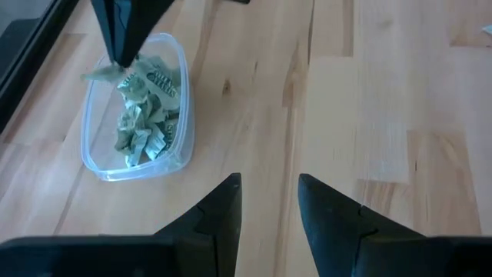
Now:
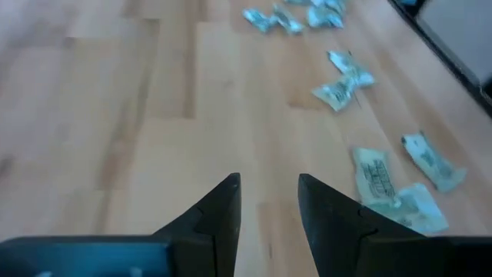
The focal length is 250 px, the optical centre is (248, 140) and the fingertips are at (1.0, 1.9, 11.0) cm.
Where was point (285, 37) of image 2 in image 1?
out of view
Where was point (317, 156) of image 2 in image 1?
[474, 100]
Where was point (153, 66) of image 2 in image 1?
[316, 10]
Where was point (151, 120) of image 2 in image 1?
[317, 58]
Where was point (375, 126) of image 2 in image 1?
out of view
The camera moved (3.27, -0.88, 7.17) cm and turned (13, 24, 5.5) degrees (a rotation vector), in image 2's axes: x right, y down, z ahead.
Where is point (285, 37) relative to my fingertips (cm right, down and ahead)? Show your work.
Match in image 1: out of view, so can't triangulate
Depth by eye ≈ 30.9 cm
Right of the camera ≈ 4.6 cm
Down from the camera ≈ -12.9 cm
Offset = (right, down, depth) - fingertips = (4.6, -12.9, 30.9) - (1.0, 1.9, 11.0) = (3.6, -14.8, 19.9) cm
Is that point where the fingertips would close? no
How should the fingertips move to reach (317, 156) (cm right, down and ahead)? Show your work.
Match in image 1: (474, 100)
Lens distortion: small, but the parallax is too slight for a reliable depth
Depth by eye ≈ 20.9 cm
Right of the camera = (x - centre x) * depth / focal length = (317 - 248) * 20.9 / 250 = 5.8 cm
Down from the camera = (y - centre y) * depth / focal length = (156 - 140) * 20.9 / 250 = 1.3 cm
Offset = (right, down, depth) - fingertips = (5.8, 1.3, 20.9) - (1.0, 1.9, 11.0) = (4.8, -0.6, 9.9) cm
Is that point where the fingertips would close? no
